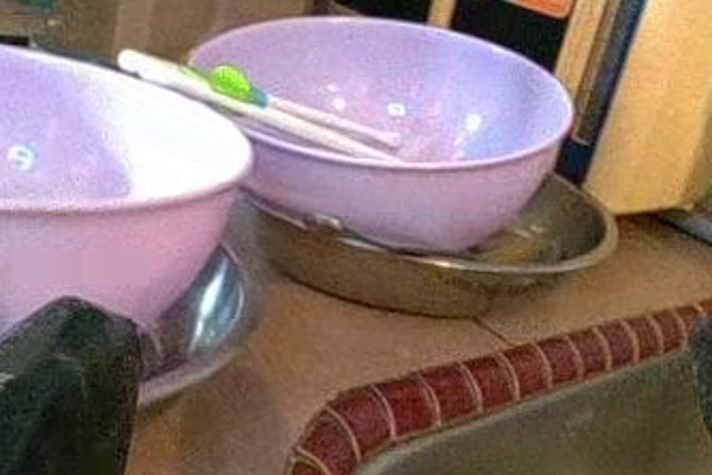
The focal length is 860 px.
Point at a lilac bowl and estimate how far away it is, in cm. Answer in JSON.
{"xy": [480, 118], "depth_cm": 35.7}
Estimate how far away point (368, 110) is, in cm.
36.8
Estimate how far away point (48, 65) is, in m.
0.27
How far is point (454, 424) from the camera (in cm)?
27.3
